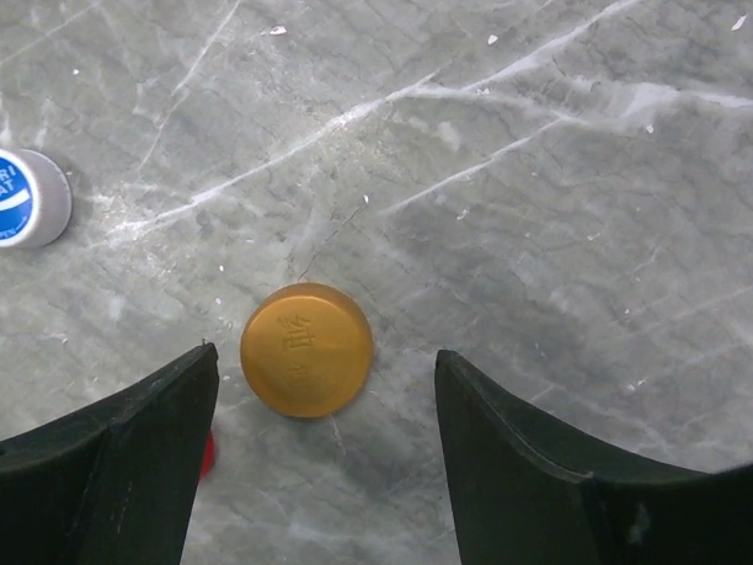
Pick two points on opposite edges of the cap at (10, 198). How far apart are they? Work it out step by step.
Real size ≈ 2.8 cm
Endpoints: (10, 150), (10, 246)
Apparent size = 246 − 150 = 96 px
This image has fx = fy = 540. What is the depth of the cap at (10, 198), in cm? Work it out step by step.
Depth = focal length × real size ÷ apparent size = 540 × 2.8 ÷ 96 = 15.8 cm
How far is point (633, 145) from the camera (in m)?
0.154
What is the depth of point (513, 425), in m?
0.090
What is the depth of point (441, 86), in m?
0.156
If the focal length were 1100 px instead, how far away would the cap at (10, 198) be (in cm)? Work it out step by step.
Depth = focal length × real size ÷ apparent size = 1100 × 2.8 ÷ 96 = 32.1 cm
